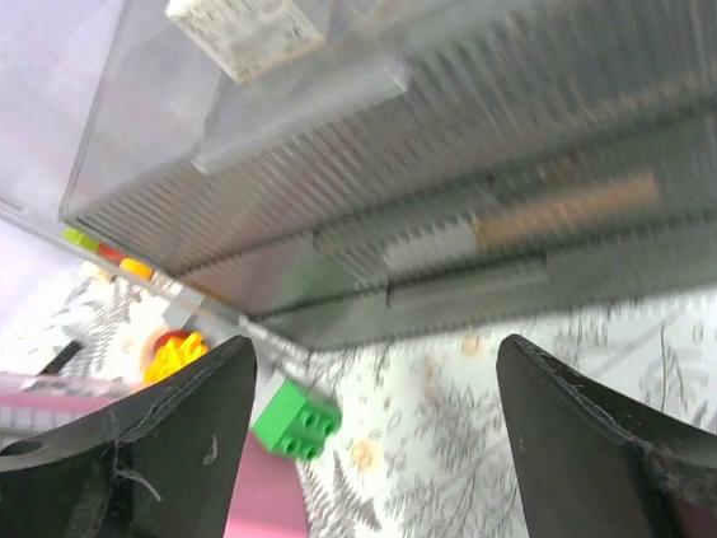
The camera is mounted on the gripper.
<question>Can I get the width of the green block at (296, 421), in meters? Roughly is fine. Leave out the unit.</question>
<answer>0.04</answer>
